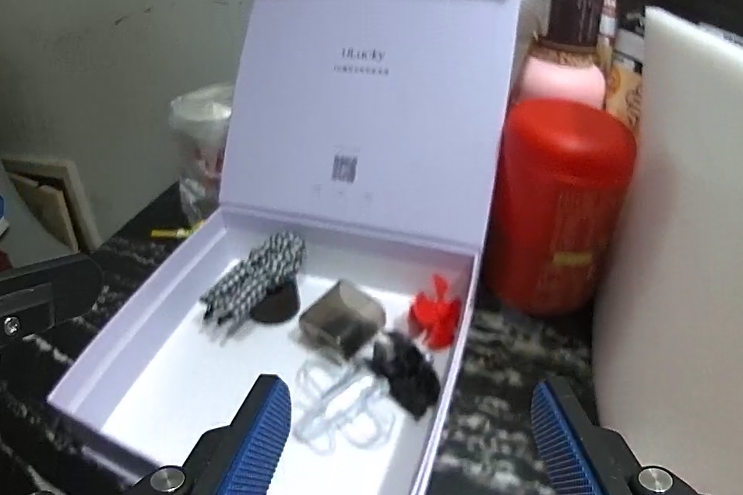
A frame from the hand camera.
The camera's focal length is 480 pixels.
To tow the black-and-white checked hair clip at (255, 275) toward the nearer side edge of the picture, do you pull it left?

yes

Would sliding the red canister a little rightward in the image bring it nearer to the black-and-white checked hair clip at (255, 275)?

no

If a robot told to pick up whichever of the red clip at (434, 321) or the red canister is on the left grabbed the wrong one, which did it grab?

the red canister

